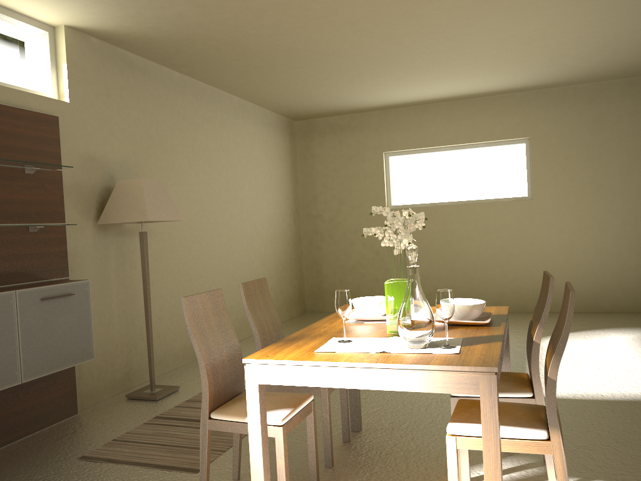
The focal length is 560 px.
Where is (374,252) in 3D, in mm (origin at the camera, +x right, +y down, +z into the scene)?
(809, 182, 8295)

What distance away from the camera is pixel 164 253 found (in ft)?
17.7

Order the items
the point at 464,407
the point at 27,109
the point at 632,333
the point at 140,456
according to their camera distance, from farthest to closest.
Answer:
1. the point at 632,333
2. the point at 27,109
3. the point at 140,456
4. the point at 464,407

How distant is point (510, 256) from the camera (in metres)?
7.63

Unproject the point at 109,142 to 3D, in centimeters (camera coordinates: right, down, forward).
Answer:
(-180, -83, 473)

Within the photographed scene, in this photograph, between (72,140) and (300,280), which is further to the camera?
(300,280)

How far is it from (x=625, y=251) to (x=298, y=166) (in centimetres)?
471

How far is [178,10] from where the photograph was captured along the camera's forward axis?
4.16m

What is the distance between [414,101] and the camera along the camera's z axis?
773cm

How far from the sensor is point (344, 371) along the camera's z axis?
2132mm

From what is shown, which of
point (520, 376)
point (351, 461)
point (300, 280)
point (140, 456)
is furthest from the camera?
point (300, 280)

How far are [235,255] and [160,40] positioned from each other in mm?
2713

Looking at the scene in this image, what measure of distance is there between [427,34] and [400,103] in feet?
9.07

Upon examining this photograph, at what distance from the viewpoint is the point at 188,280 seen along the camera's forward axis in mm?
5727

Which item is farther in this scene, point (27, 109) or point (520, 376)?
point (27, 109)

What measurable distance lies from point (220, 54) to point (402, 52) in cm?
178

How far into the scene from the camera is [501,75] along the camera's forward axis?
657 centimetres

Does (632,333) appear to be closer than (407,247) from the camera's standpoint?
No

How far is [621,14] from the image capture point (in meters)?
4.76

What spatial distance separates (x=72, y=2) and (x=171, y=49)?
1173 mm

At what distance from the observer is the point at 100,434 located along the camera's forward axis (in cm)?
375

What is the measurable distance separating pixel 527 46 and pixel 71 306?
15.6 feet

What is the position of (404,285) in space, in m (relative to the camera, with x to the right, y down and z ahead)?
(0.39, 0.21, 2.58)
